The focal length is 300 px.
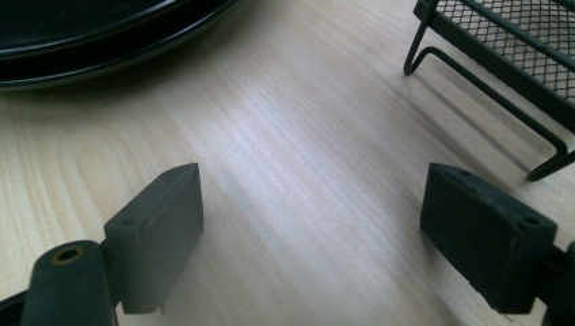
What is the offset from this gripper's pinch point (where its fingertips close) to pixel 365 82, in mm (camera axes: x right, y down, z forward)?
(26, -42, 19)

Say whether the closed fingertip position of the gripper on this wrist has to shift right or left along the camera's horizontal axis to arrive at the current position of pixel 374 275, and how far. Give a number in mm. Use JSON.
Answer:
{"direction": "right", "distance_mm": 20}

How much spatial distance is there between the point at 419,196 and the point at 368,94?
1.92 inches

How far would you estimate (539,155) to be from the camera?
11.5cm

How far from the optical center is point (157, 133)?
0.120m

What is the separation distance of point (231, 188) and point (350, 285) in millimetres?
53

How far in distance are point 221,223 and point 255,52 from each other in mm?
82

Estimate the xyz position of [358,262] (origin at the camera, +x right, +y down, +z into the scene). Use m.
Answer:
(0.024, 0.033, 0.097)

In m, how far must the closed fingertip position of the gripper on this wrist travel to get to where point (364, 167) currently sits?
0.021

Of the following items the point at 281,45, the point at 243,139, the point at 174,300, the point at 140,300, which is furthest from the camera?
the point at 281,45

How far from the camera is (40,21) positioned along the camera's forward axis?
0.386ft

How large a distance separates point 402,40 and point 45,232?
169 millimetres

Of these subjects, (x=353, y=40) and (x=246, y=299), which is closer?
(x=246, y=299)

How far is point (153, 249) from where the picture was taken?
6.2cm

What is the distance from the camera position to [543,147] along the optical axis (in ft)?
0.381

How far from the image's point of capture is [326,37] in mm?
144

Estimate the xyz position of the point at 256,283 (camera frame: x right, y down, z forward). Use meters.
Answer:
(-0.010, 0.039, 0.095)

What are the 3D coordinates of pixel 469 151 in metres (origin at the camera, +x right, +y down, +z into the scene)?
(0.072, -0.004, 0.115)

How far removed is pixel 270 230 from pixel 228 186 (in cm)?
2.3

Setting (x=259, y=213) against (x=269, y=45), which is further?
(x=269, y=45)

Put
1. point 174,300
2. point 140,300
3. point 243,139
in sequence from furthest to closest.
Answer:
1. point 243,139
2. point 174,300
3. point 140,300

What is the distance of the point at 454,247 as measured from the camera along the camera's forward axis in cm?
7.5

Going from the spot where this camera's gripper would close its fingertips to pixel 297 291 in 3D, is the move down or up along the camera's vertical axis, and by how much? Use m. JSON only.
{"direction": "down", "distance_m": 0.034}

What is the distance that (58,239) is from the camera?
10.1cm

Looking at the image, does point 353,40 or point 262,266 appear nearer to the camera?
point 262,266

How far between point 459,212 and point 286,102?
0.079 meters

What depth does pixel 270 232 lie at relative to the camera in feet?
0.334
